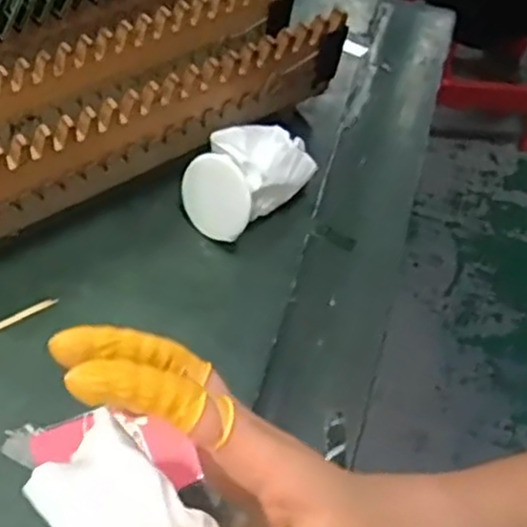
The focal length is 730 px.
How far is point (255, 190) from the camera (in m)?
0.44
